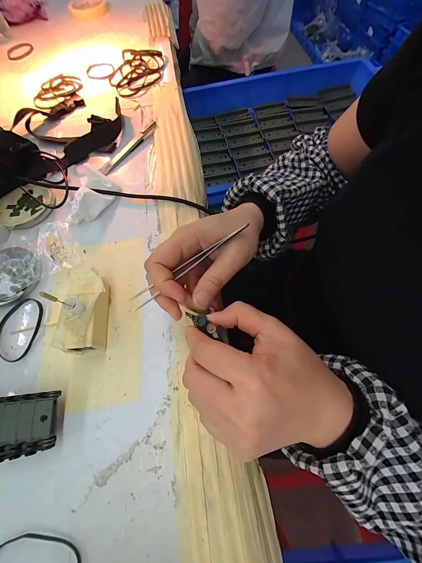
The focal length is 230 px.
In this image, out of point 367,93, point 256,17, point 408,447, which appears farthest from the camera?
point 256,17

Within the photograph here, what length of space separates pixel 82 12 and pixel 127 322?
0.848m

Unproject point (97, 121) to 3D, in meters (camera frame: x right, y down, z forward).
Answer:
(-0.188, -0.265, 0.371)

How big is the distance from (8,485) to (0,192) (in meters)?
0.355

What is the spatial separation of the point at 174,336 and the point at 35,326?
0.526ft

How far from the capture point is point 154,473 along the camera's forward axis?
0.202 meters

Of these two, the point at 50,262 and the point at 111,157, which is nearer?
the point at 50,262

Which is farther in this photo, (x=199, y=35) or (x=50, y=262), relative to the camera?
(x=199, y=35)

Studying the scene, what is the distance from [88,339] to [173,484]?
0.491 feet

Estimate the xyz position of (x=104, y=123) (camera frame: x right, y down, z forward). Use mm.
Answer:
(-174, -257, 366)

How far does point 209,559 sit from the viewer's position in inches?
6.85

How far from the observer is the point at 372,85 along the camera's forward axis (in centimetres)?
24.2

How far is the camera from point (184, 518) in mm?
188

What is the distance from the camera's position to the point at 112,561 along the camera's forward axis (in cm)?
18.0

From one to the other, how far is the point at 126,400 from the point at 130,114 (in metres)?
0.463

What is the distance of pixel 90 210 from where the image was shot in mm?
308

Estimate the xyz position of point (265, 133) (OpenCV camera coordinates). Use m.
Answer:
(0.145, -0.401, 0.615)

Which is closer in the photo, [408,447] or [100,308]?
[408,447]

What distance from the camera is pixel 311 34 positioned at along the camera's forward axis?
192.3 cm

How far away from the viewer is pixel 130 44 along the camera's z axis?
1.757ft

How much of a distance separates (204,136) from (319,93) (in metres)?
0.378

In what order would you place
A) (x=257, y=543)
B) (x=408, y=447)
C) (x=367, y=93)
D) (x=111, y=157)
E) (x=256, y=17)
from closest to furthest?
1. (x=408, y=447)
2. (x=257, y=543)
3. (x=367, y=93)
4. (x=111, y=157)
5. (x=256, y=17)

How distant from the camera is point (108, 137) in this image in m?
0.363
